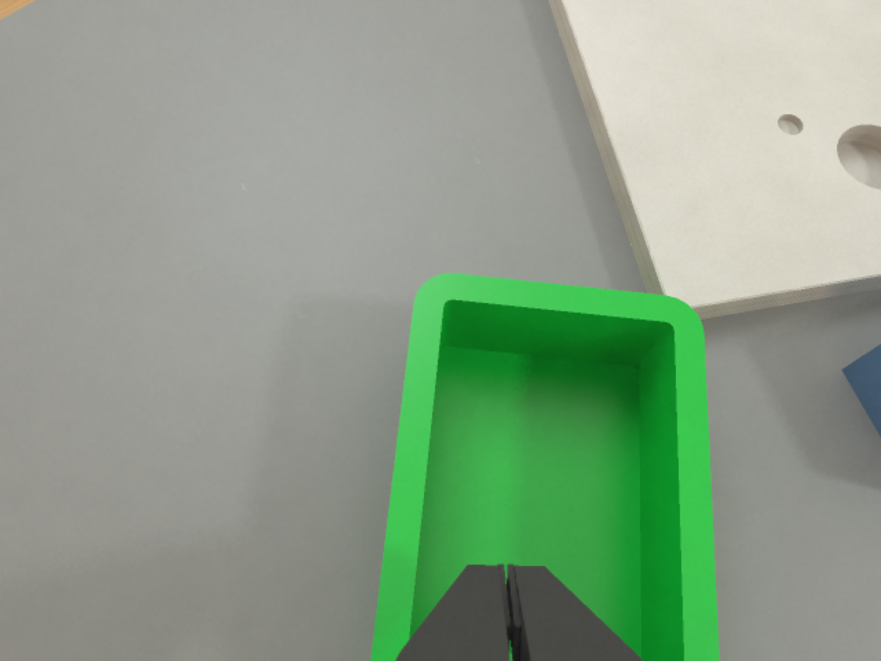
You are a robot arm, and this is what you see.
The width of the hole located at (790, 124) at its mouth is 8 mm.
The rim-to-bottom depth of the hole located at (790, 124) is 3 mm.
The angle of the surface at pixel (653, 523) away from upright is 0°.
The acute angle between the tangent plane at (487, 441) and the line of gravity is 90°.
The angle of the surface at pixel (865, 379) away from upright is 0°.
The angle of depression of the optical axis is 67°.
